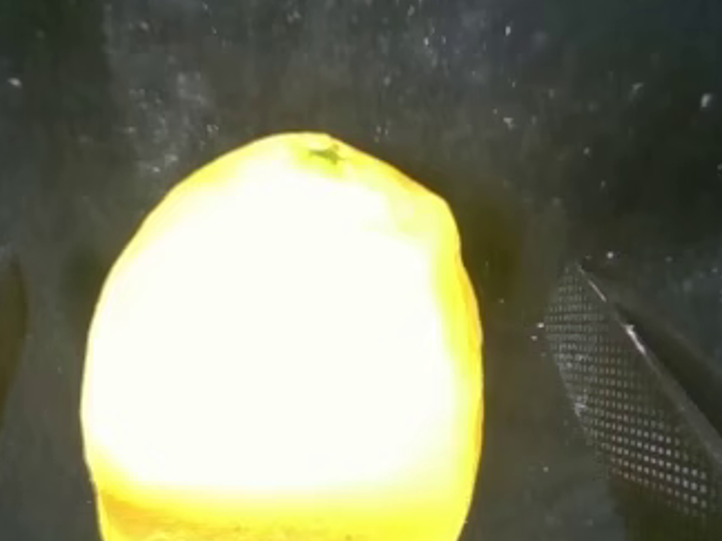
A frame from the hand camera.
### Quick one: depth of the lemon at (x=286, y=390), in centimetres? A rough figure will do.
Close to 8 cm.

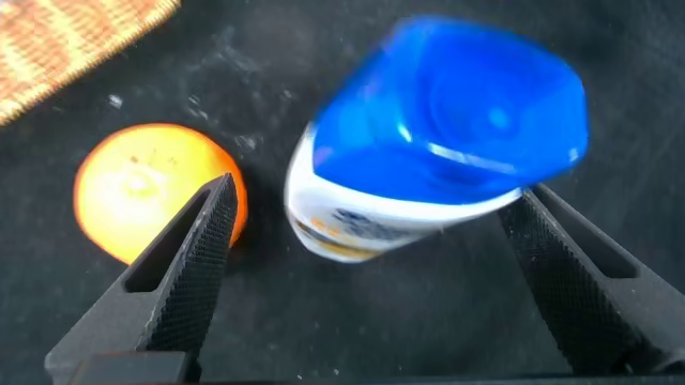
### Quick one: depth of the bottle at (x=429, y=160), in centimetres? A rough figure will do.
Close to 6 cm.

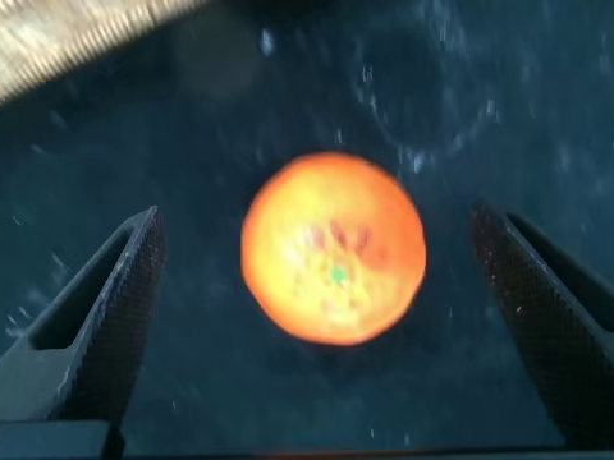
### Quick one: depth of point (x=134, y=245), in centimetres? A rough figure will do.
Close to 9 cm.

